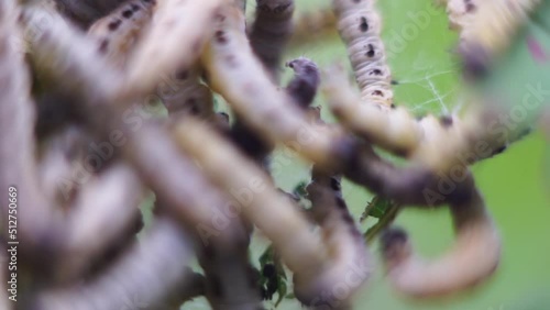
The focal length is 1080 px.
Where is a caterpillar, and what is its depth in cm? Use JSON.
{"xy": [411, 131], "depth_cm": 21.4}
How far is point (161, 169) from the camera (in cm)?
20.1
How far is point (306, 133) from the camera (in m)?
0.210
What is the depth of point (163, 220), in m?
0.206
